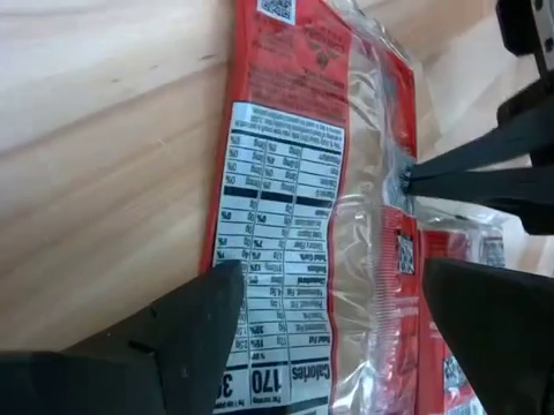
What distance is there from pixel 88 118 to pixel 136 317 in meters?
0.047

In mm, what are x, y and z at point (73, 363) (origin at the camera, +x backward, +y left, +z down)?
(-45, 24, 19)

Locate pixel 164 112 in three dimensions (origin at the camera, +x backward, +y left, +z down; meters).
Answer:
(-0.100, 0.029, -0.025)

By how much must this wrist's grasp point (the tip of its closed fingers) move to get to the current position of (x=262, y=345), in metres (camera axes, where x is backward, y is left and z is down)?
(-0.002, 0.019, 0.021)

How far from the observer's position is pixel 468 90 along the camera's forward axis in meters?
0.229

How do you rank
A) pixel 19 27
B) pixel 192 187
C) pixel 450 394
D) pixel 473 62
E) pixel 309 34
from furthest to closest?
pixel 473 62
pixel 450 394
pixel 309 34
pixel 192 187
pixel 19 27

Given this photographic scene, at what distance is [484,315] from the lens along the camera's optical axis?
0.241ft

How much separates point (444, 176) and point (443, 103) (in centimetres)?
6.5

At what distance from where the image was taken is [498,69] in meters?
0.268

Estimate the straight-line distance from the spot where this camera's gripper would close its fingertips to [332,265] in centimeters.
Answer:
2.2

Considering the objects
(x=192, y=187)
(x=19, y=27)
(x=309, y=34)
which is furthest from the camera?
(x=309, y=34)

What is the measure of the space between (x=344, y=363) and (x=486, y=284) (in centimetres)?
6.7

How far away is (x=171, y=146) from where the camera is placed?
10.0 cm

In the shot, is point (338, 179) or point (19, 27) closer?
point (19, 27)

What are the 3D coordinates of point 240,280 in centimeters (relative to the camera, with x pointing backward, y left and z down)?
(-10.9, 1.0, 2.1)

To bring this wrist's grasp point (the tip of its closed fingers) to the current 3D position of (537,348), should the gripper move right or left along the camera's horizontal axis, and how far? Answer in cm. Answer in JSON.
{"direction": "right", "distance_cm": 2.8}

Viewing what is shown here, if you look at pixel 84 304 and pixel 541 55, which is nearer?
pixel 84 304

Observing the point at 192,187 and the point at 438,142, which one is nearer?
the point at 192,187

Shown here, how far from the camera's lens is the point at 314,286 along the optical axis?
0.409 ft

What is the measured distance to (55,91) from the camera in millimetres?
83

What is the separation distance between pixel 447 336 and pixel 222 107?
0.087m

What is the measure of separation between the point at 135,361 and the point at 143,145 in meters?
0.055

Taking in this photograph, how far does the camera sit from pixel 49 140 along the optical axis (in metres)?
0.081

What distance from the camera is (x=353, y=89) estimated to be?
0.467 feet

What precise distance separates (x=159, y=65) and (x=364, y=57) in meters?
0.085

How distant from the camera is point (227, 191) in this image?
109mm

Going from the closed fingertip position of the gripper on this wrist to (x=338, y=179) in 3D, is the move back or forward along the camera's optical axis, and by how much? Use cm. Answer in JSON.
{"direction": "forward", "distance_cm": 2.6}
